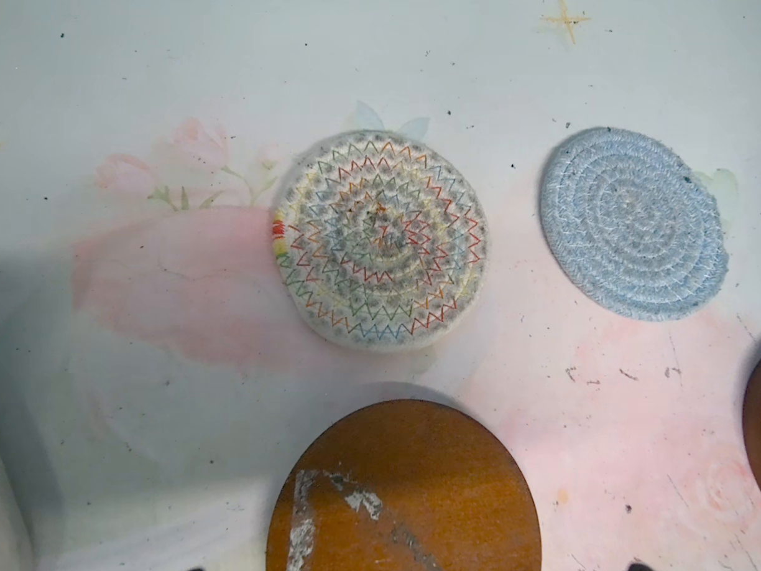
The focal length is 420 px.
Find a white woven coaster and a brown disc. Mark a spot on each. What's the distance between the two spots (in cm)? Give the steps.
White woven coaster: pixel (381, 239), depth ≈ 20.3 cm
Brown disc: pixel (405, 542), depth ≈ 16.8 cm
Difference in the image plane ≈ 12.1 cm
Depth difference = 20.3 − 16.8 = 3.5 cm
Distance = √(difference in the image plane² + depth difference²) = √(12.1² + 3.5²) = 12.6 cm
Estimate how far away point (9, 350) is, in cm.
16.8
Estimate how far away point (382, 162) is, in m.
0.212
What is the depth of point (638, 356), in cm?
21.3
